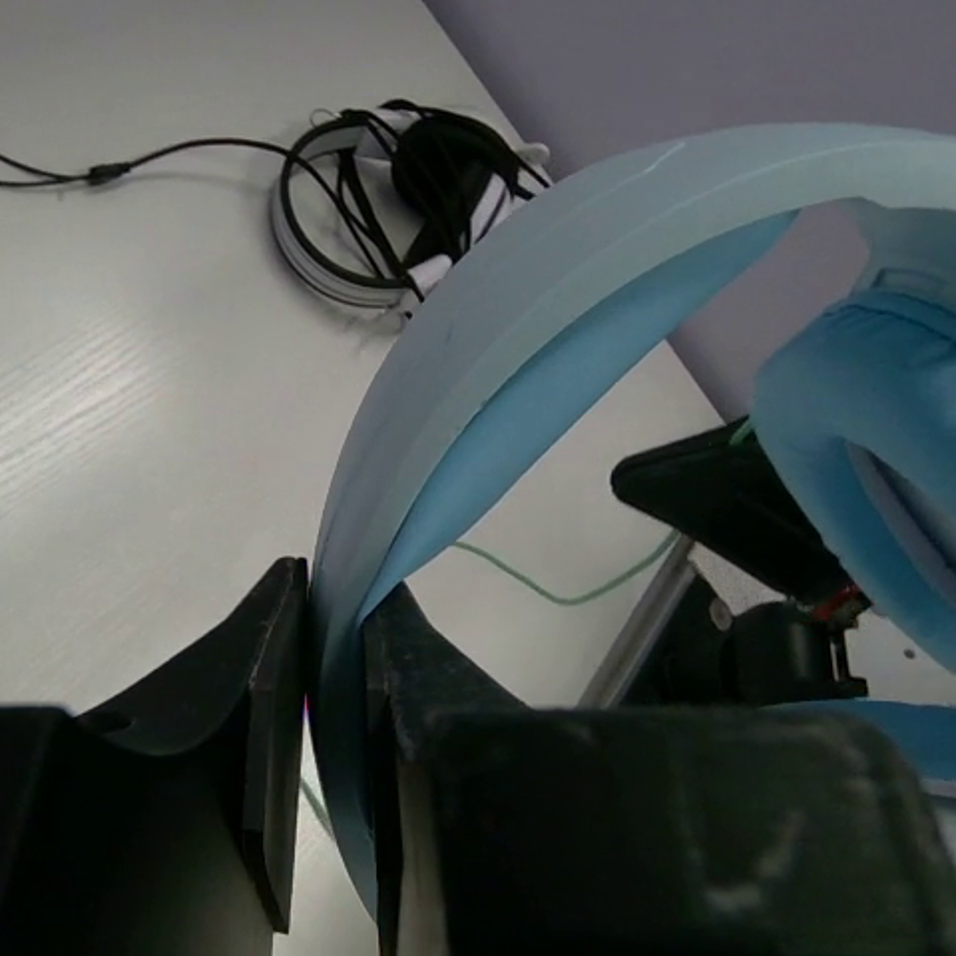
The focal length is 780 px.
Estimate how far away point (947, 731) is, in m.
0.167
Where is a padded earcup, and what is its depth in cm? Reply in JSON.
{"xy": [875, 407], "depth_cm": 15.5}
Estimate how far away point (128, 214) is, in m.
0.510
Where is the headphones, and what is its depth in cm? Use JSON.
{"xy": [451, 168], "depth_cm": 56.0}
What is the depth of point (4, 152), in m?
0.477
